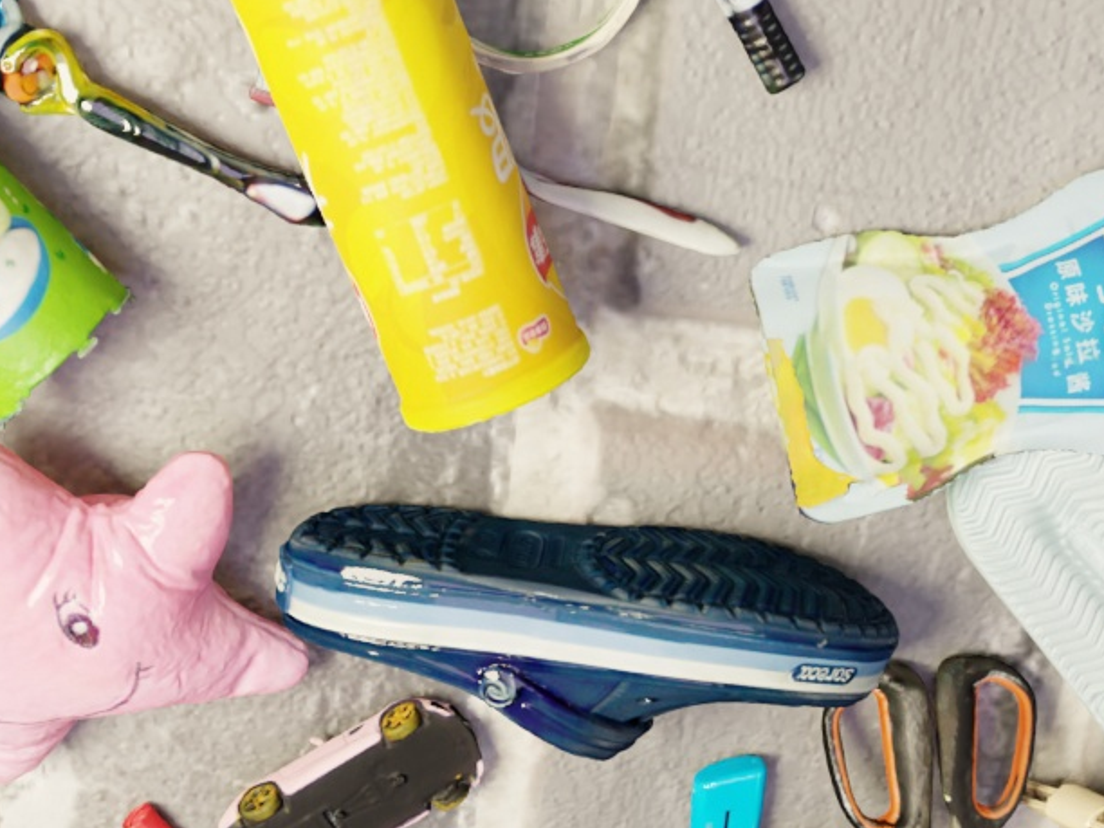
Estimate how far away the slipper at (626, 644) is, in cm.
66.4
